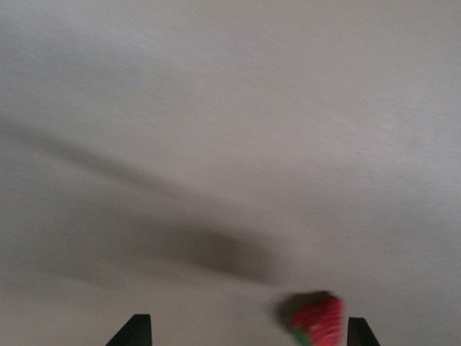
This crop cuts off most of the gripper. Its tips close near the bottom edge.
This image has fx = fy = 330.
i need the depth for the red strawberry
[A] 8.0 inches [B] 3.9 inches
[A] 8.0 inches
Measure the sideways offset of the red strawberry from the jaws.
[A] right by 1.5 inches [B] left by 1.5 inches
[A] right by 1.5 inches
